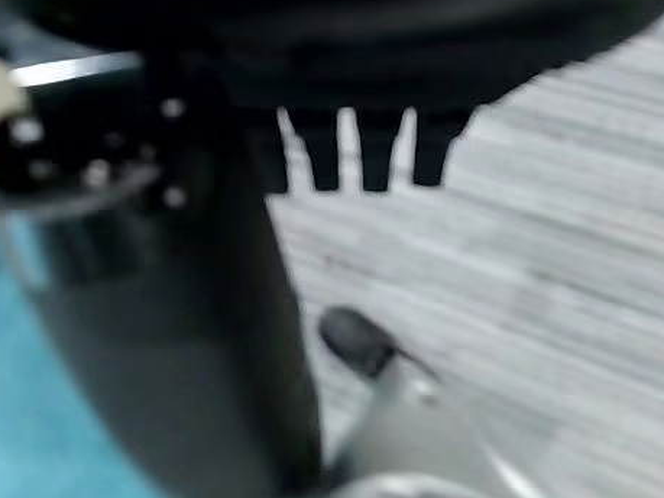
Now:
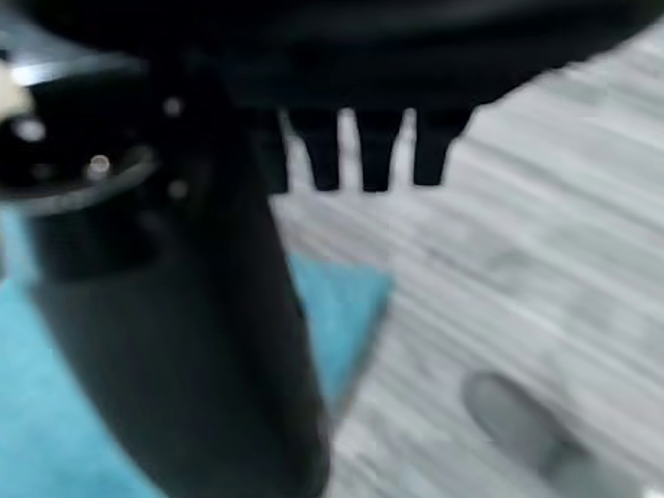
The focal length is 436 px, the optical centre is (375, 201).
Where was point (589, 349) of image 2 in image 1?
[494, 342]
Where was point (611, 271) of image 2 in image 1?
[503, 271]
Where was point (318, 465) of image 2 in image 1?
on the gripper
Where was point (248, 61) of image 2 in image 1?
on the gripper
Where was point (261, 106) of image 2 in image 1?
on the gripper
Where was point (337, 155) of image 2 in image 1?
on the gripper
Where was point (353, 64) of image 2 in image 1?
on the gripper
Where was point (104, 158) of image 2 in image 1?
on the gripper
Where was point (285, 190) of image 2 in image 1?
on the gripper
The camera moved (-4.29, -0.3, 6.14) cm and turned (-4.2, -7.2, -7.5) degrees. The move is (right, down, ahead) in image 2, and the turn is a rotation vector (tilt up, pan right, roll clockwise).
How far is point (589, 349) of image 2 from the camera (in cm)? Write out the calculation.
In image 1: (494, 342)
Lens distortion: small
Corrected for the turn = (494, 342) rotated by (4.2, 7.2, 7.5) degrees = (534, 330)
Disparity in x = 534 - 589 = -55 px
Pixels from centre = 534 - 375 = 159 px
Depth = (focal length * move right - pixels from centre * move ahead) / disparity = (436 * (-4.29) - 159 * 6.14) / (-55) = (-1870.44 - 976.26) / (-55) = -2846.7 / (-55) = 51.8 cm
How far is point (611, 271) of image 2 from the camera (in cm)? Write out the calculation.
In image 1: (503, 271)
Lens distortion: small
Corrected for the turn = (503, 271) rotated by (4.2, 7.2, 7.5) degrees = (555, 261)
Disparity in x = 555 - 611 = -56 px
Pixels from centre = 555 - 375 = 180 px
Depth = (focal length * move right - pixels from centre * move ahead) / disparity = (436 * (-4.29) - 180 * 6.14) / (-56) = (-1870.44 - 1105.2) / (-56) = -2975.64 / (-56) = 53.1 cm
